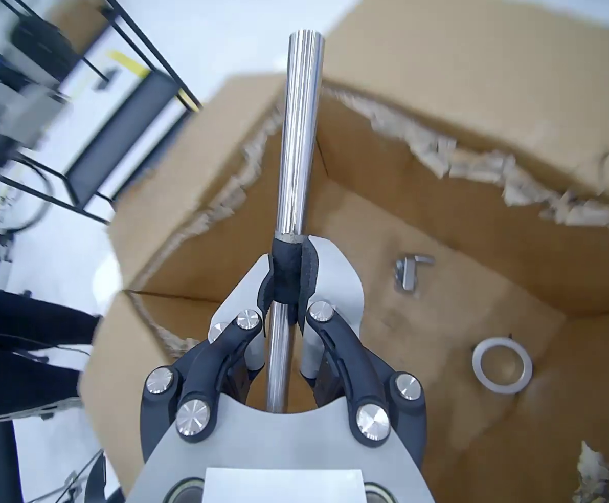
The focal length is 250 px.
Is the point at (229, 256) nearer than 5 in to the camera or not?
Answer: No
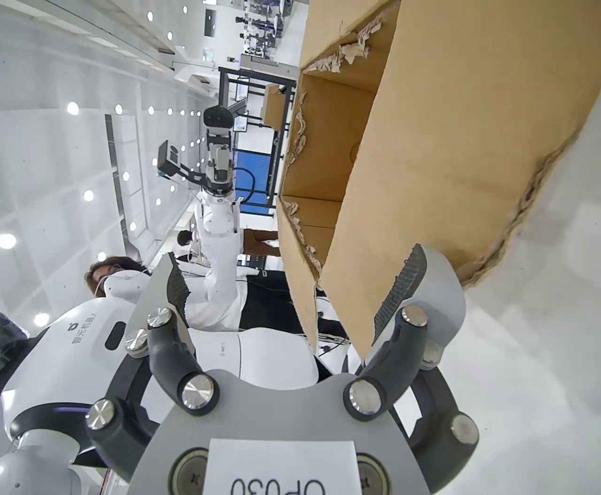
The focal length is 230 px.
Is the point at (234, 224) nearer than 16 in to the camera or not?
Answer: No
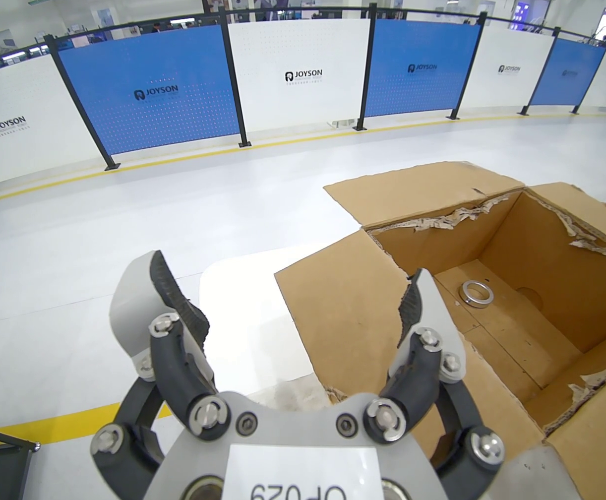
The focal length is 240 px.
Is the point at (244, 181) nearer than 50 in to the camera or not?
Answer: No
